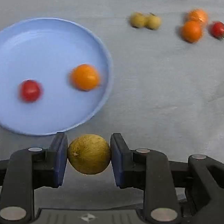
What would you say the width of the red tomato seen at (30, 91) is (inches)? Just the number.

1.3

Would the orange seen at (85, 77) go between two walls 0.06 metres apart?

yes

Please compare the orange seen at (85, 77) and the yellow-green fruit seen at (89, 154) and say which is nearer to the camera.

yellow-green fruit

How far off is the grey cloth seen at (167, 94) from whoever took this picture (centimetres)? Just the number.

37.8

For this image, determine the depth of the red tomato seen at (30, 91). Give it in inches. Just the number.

13.4

